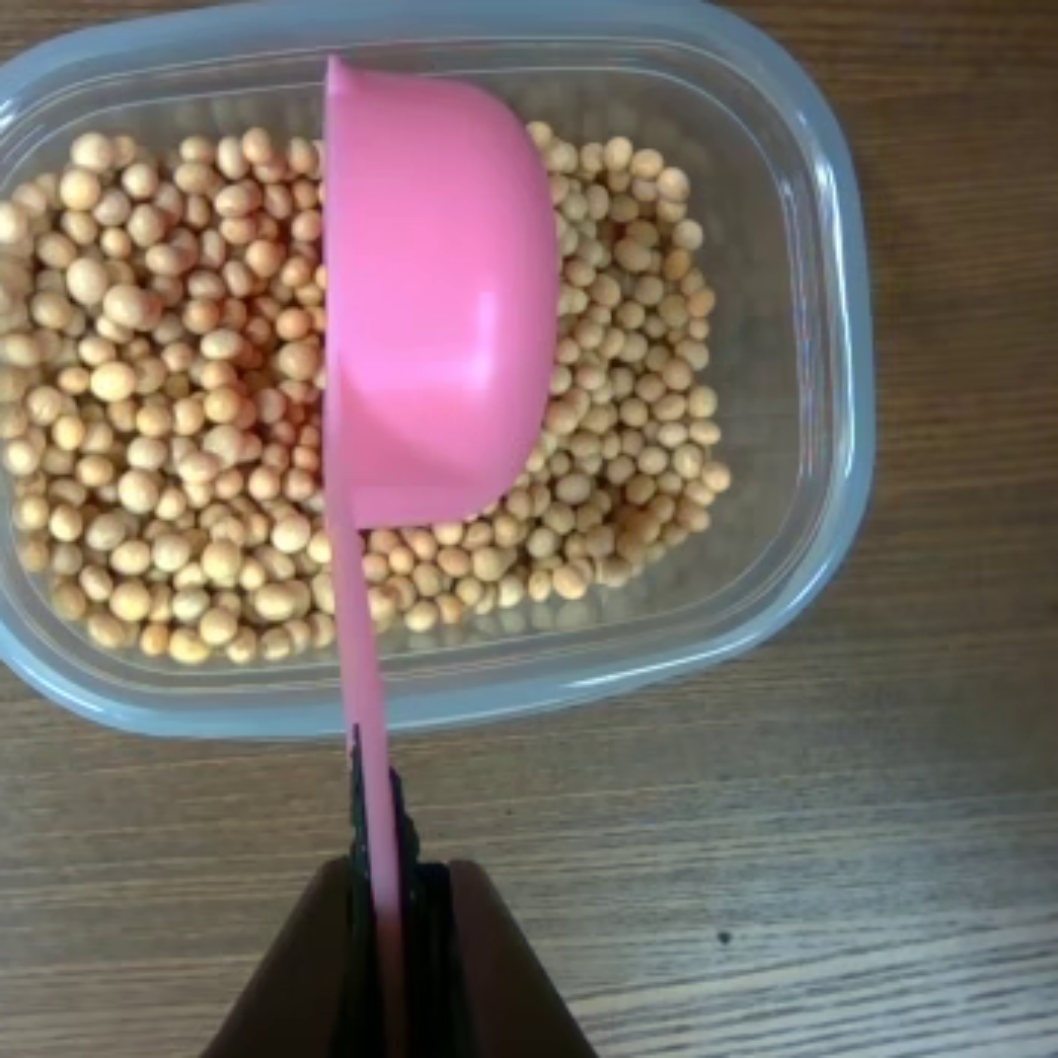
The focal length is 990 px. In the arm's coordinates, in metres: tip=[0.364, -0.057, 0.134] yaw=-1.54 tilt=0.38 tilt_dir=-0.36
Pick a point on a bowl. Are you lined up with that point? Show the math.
Bowl: pixel (667, 74)
Going straight down, the gripper lands at: (401, 908)
Error right in the image ≈ 0.057 m
Error up in the image ≈ 0.111 m
Image right, in the arm's axes = (cos(yaw), sin(yaw)) = (cos(-1.54), sin(-1.54)) = (0.031, -1.000)
Image up, in the arm's axes = (-sin(yaw), cos(yaw)) = (1.000, 0.031)
Move = error right · image right + error up · image up = 0.057 · (0.031, -1.000) + 0.111 · (1.000, 0.031) = (0.113, -0.054) m
Target = tip + move = (0.364, -0.057) + (0.113, -0.054) = (0.477, -0.111) m
Length of the move = √(0.113² + (-0.054)²) = 0.125 m
Lined up (within 0.02 m)? 0.125 ≥ 0.02, so no
